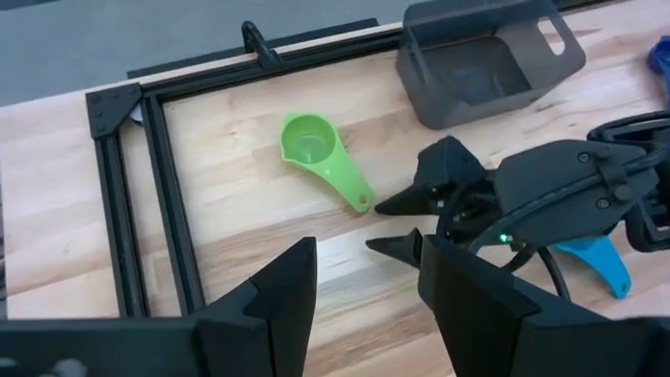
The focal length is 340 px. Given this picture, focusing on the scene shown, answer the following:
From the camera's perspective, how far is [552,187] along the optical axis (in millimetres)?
200

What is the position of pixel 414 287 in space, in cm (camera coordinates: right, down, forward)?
(8.3, 10.4, 36.8)

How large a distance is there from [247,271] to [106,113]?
0.238 meters

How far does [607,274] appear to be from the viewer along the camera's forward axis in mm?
377

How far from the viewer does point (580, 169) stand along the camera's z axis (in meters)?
0.195

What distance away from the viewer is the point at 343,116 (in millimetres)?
430

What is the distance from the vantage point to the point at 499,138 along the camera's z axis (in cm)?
44.2

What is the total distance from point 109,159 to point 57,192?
0.061 metres

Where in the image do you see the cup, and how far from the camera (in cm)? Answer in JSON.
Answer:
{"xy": [314, 147], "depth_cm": 39.2}

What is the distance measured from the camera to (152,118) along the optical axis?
1.267 feet

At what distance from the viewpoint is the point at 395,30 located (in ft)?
1.513

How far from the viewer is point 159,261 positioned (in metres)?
0.343

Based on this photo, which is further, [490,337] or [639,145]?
[639,145]

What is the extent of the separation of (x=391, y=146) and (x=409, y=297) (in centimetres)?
18.1

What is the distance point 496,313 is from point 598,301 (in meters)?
0.428

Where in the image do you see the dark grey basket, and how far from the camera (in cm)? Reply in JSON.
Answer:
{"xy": [483, 58], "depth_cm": 48.1}

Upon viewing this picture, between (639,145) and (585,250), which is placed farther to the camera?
(585,250)

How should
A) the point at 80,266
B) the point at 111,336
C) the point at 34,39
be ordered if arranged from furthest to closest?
the point at 34,39, the point at 80,266, the point at 111,336

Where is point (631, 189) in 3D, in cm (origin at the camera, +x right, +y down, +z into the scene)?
(16.2, -0.1, 18.5)
